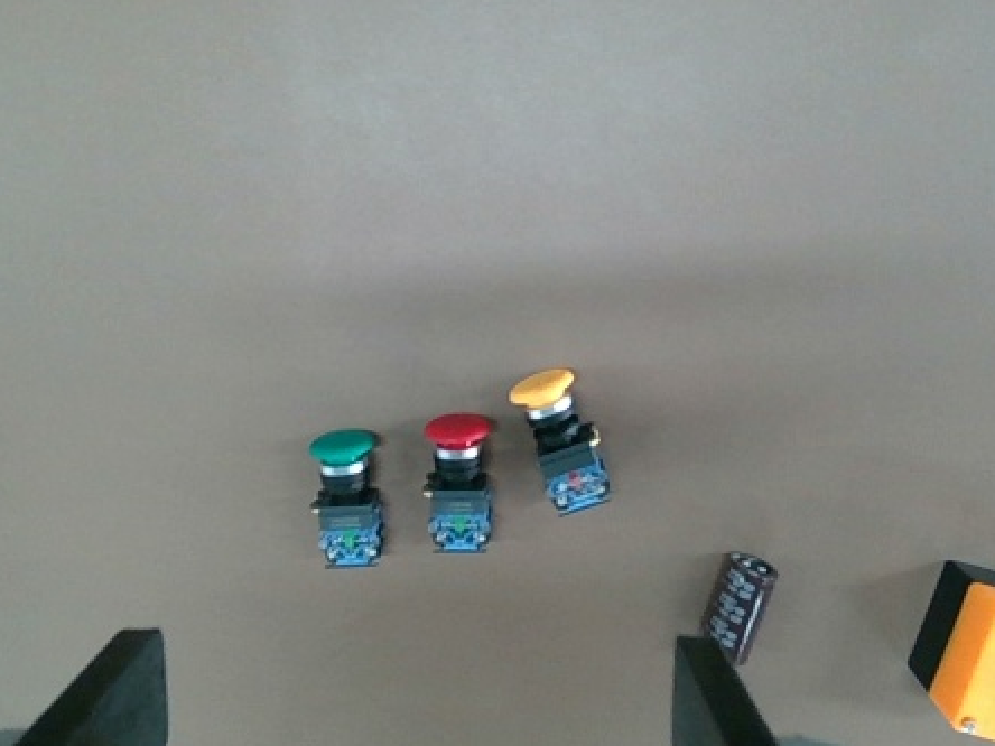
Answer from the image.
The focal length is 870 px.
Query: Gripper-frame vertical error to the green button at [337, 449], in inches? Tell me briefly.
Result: You'd move 1.7 in down.
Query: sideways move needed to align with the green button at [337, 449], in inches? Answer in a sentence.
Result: Seen from the wrist camera, the green button at [337, 449] is offset from the fingertips by 2.9 in to the left.
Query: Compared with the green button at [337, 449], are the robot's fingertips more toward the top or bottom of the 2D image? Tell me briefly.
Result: The robot's fingertips are closer to the bottom edge than the green button at [337, 449].
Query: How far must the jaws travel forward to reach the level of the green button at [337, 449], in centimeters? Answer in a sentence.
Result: Counting only the direction the gripper points, the green button at [337, 449] is ahead of the jaw tips by 34.6 cm.
